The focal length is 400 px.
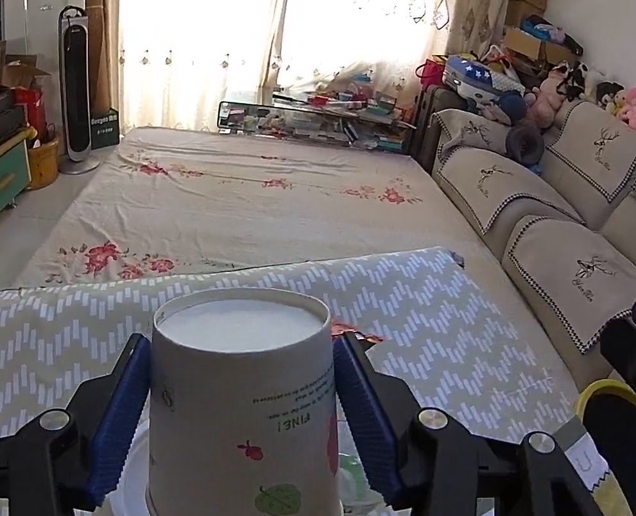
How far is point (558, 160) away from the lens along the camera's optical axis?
1.84 m

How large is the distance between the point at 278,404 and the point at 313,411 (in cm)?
1.3

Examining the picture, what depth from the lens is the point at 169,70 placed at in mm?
2245

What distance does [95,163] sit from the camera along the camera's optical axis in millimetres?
1933

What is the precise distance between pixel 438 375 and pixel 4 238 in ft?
5.54

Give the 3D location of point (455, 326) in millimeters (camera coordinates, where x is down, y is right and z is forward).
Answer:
(65, 135, 362)

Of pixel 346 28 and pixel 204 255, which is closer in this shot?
pixel 204 255

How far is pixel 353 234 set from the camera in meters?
1.51

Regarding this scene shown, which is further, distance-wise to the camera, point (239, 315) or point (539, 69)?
point (539, 69)

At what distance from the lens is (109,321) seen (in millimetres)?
260

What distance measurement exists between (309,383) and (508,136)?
7.489 ft

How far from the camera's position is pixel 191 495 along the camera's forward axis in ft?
0.31

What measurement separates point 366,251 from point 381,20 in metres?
1.79

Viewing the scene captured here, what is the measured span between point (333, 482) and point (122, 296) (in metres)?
0.23

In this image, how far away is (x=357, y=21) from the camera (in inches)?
89.31

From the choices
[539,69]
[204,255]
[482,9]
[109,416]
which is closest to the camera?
[109,416]

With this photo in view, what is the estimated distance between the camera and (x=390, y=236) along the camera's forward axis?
5.119 ft

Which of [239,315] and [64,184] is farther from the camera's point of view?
[64,184]

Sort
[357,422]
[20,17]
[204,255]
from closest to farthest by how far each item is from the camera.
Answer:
[357,422] < [204,255] < [20,17]

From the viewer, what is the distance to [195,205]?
57.59 inches

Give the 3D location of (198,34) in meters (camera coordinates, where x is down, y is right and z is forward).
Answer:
(-1.443, -0.704, 2.155)

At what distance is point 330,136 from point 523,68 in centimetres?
144.1

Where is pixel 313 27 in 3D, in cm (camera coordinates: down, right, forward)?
(-148.5, 3.4, 226.1)
